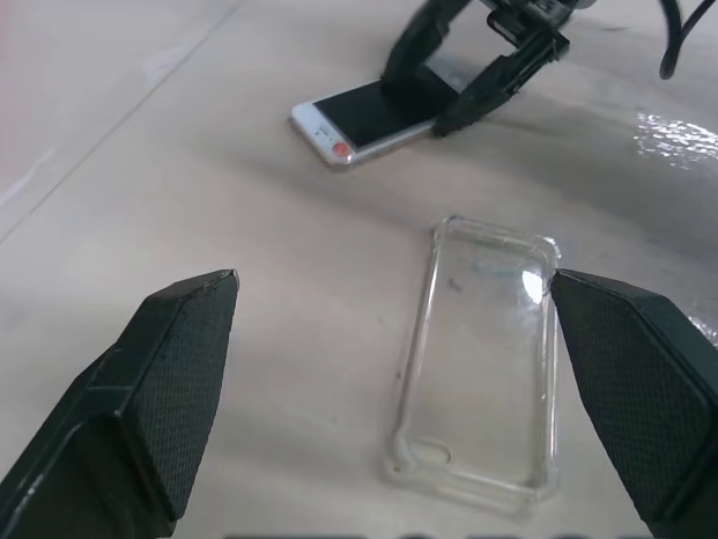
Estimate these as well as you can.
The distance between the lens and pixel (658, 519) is seven centimetres.
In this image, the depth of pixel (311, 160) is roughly twenty-five centimetres.
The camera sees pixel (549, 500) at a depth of sixteen centimetres.
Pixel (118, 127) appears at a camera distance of twenty-five centimetres.
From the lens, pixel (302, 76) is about twenty-nine centimetres away.
